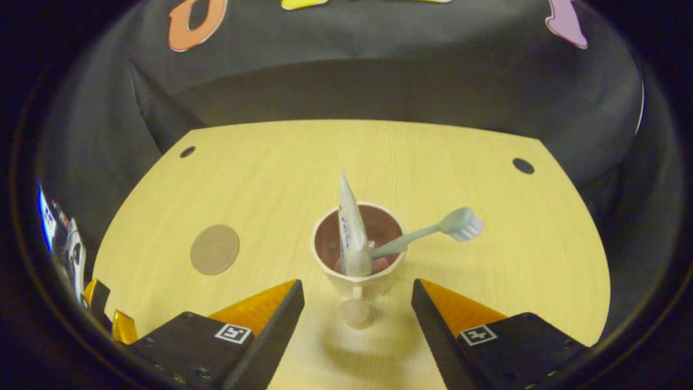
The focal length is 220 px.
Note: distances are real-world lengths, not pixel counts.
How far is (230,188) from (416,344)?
1.309 feet

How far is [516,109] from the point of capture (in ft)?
1.141

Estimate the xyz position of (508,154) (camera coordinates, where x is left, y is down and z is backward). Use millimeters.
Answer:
(-349, -99, -361)

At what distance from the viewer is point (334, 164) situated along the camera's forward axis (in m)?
0.380

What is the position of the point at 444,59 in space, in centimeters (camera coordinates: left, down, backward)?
(-19.2, -30.9, -31.5)

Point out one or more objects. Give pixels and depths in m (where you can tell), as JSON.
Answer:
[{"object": "toothpaste", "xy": [350, 229]}, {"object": "cup", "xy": [358, 284], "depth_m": 0.143}, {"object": "desk", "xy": [518, 260], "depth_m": 0.210}, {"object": "toothbrush", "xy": [428, 233]}, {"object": "coaster", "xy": [215, 249], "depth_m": 0.274}]

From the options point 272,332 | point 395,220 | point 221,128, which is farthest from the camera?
point 221,128

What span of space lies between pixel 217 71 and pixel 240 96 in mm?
116

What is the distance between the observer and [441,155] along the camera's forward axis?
374 millimetres

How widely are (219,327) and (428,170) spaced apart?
36.5 cm

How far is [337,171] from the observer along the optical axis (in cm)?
36.4

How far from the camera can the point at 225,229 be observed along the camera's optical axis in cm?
29.8

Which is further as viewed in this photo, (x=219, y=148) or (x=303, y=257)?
(x=219, y=148)

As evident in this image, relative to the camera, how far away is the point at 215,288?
0.756 ft

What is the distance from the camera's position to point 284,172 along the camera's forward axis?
0.378 metres

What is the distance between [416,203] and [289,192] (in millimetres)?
199

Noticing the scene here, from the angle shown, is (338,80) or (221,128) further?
(221,128)

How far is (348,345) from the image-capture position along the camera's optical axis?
0.177 meters
